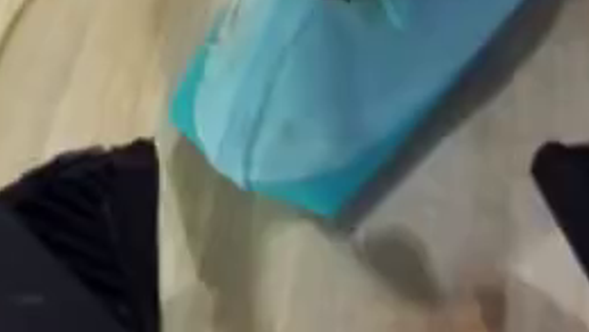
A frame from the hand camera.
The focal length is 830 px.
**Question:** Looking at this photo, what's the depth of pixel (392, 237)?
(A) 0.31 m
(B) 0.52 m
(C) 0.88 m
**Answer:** A

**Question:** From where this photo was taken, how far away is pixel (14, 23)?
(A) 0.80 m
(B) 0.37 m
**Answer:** B

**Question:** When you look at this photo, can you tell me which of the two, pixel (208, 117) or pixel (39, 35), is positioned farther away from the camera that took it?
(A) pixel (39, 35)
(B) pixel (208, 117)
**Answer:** A

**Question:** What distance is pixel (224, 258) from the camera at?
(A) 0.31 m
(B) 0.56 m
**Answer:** A

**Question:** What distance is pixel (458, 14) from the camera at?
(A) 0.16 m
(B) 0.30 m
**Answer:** B

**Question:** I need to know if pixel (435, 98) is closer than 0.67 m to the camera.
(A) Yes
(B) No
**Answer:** A

